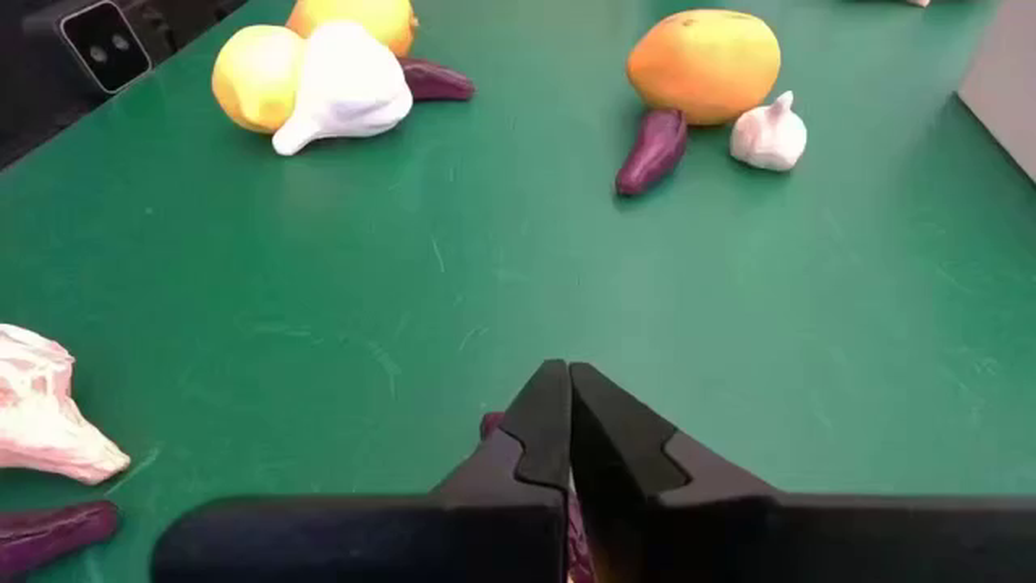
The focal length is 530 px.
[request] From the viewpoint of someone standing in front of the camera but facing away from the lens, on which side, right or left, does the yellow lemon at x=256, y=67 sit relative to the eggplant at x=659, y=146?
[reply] left
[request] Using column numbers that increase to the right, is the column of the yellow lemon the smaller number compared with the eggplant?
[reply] yes
